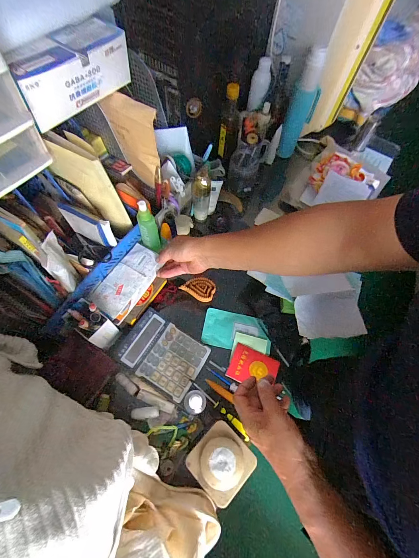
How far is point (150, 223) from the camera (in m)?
0.544
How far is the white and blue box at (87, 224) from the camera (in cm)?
53.0
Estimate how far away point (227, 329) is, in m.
0.620
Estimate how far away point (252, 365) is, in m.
0.575
